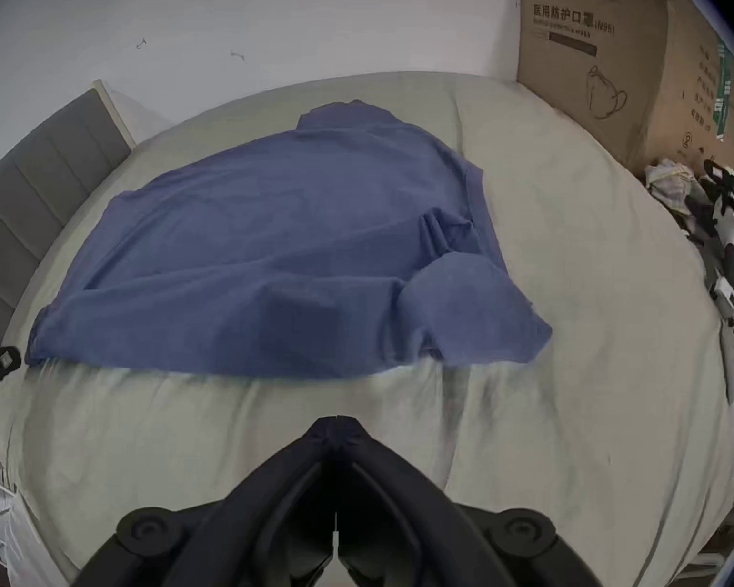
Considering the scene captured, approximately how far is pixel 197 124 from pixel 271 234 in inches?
27.83

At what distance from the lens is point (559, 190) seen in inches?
10.81

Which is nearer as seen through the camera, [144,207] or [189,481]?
[189,481]

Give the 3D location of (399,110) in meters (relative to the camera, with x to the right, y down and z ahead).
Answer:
(0.068, -0.335, 0.425)

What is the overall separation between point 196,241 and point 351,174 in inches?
7.70

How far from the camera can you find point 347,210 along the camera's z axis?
0.261 m

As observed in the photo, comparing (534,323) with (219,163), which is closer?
(534,323)

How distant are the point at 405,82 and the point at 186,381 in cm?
79.0

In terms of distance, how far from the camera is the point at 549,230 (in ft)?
0.773

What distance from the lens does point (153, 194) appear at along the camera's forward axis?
364 mm

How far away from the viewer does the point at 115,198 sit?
0.409 metres

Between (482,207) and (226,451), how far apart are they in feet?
0.996

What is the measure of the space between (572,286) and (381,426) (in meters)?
0.200

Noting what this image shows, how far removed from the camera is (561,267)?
209 mm

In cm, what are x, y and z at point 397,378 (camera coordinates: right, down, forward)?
(2.1, 5.4, 16.8)

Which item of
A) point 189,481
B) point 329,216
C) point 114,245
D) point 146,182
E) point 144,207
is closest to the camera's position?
point 189,481

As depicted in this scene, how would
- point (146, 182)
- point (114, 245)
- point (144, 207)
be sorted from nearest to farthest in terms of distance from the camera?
point (114, 245), point (144, 207), point (146, 182)

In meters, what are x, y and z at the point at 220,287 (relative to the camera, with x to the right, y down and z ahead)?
(-0.127, -0.006, 0.212)

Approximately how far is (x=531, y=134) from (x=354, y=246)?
40.8 cm

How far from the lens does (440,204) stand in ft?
0.838

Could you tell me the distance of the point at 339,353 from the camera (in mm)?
172

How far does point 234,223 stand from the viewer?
0.885ft

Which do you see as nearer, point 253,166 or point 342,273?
point 342,273
